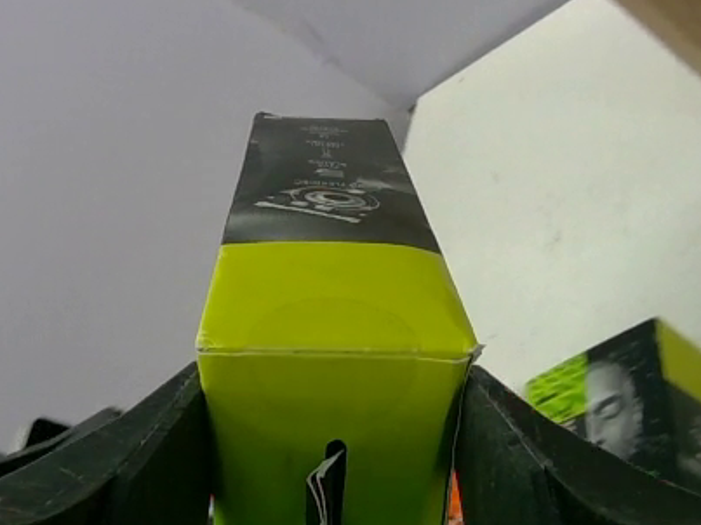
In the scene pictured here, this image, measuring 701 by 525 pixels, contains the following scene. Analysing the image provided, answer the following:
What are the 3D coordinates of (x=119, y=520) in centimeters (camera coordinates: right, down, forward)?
(-2.9, 3.2, 8.3)

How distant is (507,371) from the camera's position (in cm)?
53.7

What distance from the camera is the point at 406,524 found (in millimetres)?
140

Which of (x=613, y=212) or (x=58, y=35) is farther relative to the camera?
(x=58, y=35)

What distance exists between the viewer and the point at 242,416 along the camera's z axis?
0.431ft

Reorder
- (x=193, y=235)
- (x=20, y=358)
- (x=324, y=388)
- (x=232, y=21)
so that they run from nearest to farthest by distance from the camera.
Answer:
(x=324, y=388)
(x=20, y=358)
(x=193, y=235)
(x=232, y=21)

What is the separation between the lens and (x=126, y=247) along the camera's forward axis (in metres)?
0.701

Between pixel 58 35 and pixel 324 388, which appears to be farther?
pixel 58 35

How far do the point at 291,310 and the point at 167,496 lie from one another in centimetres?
4.8

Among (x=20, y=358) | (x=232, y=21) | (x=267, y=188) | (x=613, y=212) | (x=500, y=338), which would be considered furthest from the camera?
(x=232, y=21)

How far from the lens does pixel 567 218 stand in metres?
0.554

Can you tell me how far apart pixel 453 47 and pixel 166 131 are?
34.4 cm

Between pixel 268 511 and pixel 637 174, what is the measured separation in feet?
1.481

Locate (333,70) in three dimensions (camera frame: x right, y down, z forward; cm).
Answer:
(-2.3, -24.8, 89.0)

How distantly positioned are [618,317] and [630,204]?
91mm

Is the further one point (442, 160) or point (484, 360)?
point (442, 160)

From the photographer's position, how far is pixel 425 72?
86.0 centimetres

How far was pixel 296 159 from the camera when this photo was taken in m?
0.236

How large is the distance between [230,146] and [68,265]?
0.754 ft

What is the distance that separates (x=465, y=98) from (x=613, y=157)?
11.18 inches

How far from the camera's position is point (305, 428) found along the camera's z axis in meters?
0.133

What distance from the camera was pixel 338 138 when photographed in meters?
0.264

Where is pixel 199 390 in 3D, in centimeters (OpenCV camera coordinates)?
(-2.8, 2.4, 12.5)
